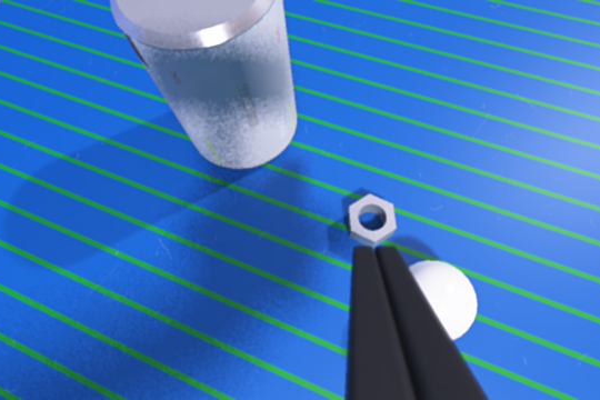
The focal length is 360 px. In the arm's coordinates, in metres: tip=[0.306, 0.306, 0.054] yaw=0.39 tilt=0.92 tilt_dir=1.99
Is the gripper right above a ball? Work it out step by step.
Ball: pixel (447, 295)
Where the gripper would land if lowered vertically: (348, 304)
Error right in the picture ≈ 0.043 m
Error up in the picture ≈ 0.000 m
Picture right, in the arm's axes = (cos(yaw), sin(yaw)) = (cos(0.39), sin(0.39)) = (0.925, 0.380)
Picture up, in the arm's axes = (-sin(yaw), cos(yaw)) = (-0.380, 0.925)
Move = error right × picture right + error up × picture up = 0.043 × (0.925, 0.380) + 0.000 × (-0.380, 0.925) = (0.040, 0.016) m
Goal = tip + move = (0.306, 0.306) + (0.040, 0.016) = (0.346, 0.322) m
Length of the move = √(0.040² + 0.016²) = 0.043 m
Lined up (within 0.02 m)? 0.043 ≥ 0.02, so no
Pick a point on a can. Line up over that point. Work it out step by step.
Can: pixel (218, 72)
Where the gripper would land if lowered vertically: (348, 304)
Error right in the picture ≈ -0.058 m
Error up in the picture ≈ 0.087 m
Picture right, in the arm's axes = (cos(yaw), sin(yaw)) = (cos(0.39), sin(0.39)) = (0.925, 0.380)
Picture up, in the arm's axes = (-sin(yaw), cos(yaw)) = (-0.380, 0.925)
Move = error right × picture right + error up × picture up = -0.058 × (0.925, 0.380) + 0.087 × (-0.380, 0.925) = (-0.087, 0.058) m
Goal = tip + move = (0.306, 0.306) + (-0.087, 0.058) = (0.219, 0.364) m
Length of the move = √((-0.087)² + 0.058²) = 0.105 m
Lined up before the move (within 0.02 m)? 0.105 ≥ 0.02, so no
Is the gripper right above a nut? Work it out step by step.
Nut: pixel (373, 208)
Where the gripper would land if lowered vertically: (348, 304)
Error right in the picture ≈ 0.017 m
Error up in the picture ≈ 0.056 m
Picture right, in the arm's axes = (cos(yaw), sin(yaw)) = (cos(0.39), sin(0.39)) = (0.925, 0.380)
Picture up, in the arm's axes = (-sin(yaw), cos(yaw)) = (-0.380, 0.925)
Move = error right × picture right + error up × picture up = 0.017 × (0.925, 0.380) + 0.056 × (-0.380, 0.925) = (-0.006, 0.058) m
Goal = tip + move = (0.306, 0.306) + (-0.006, 0.058) = (0.300, 0.364) m
Length of the move = √((-0.006)² + 0.058²) = 0.058 m
Lined up (within 0.02 m)? 0.058 ≥ 0.02, so no
